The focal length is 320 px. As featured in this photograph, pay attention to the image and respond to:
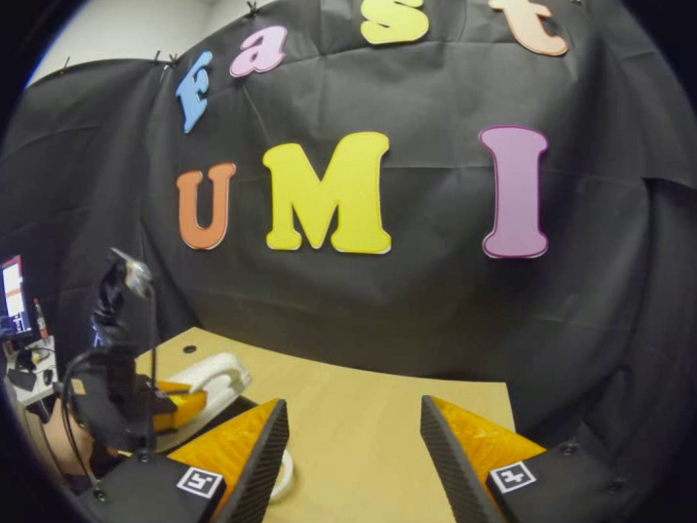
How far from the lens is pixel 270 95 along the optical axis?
0.78 m

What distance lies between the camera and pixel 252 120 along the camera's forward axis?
0.83 m

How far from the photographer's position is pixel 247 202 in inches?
34.44

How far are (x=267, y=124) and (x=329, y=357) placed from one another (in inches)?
30.07

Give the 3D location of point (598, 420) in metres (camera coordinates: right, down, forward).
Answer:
(0.784, 0.530, 0.640)

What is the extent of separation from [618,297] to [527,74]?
639mm

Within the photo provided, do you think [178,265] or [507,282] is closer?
[507,282]

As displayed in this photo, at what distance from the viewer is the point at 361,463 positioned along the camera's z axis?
1.621 ft

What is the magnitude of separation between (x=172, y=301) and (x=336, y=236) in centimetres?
80.6

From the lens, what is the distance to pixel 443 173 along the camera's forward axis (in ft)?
2.14

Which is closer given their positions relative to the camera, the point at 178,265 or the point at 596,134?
the point at 596,134

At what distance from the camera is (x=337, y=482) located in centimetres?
44.2

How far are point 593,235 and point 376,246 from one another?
1.702 ft

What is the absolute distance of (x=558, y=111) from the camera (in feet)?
1.75

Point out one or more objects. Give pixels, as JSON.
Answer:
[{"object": "suitcase", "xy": [212, 374]}, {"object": "lit monitor", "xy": [12, 297]}]

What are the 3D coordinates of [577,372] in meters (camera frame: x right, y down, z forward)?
(0.612, 0.314, 0.639)

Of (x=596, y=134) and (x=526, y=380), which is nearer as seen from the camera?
(x=596, y=134)

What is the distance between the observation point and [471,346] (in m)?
0.71
